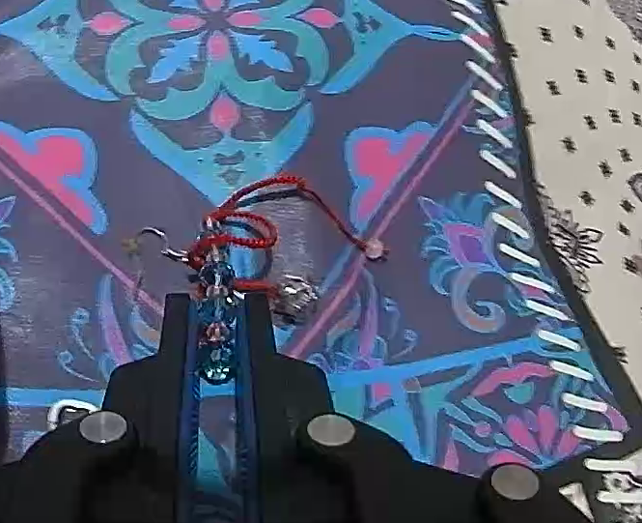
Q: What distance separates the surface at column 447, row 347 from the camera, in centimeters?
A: About 14.9 cm
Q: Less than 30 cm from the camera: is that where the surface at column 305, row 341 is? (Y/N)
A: Y
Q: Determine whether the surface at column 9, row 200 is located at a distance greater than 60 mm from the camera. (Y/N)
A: Y
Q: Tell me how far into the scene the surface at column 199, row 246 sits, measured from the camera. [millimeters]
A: About 133 mm
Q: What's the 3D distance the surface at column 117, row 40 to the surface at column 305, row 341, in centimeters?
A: About 9.4 cm
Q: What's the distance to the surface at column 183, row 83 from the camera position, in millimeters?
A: About 148 mm
